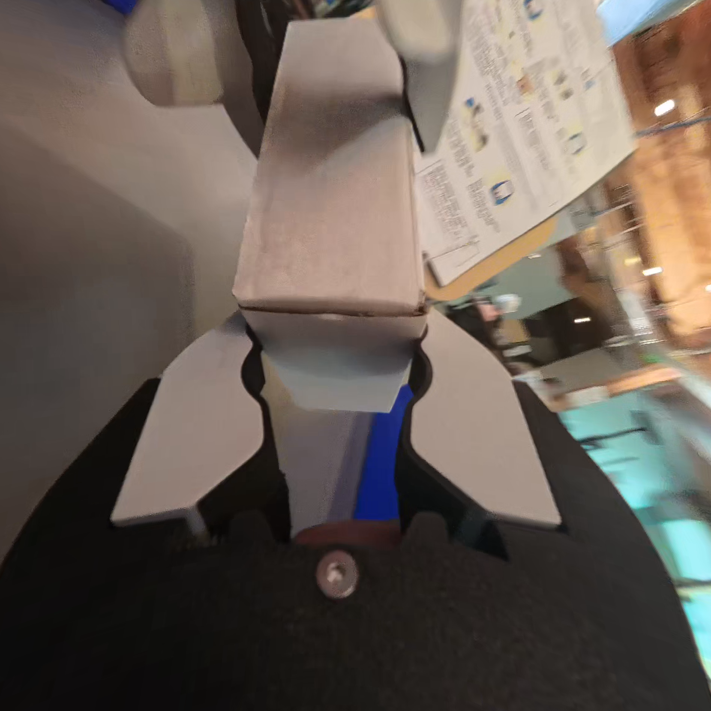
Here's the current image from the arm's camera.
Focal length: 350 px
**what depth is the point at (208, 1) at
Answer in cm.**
10 cm

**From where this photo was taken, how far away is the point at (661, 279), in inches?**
189 in

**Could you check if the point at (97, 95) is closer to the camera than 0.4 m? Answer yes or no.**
Yes

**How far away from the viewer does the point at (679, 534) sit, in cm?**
521 cm

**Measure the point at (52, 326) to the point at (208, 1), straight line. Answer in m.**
0.14 m

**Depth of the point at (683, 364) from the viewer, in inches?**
182 in

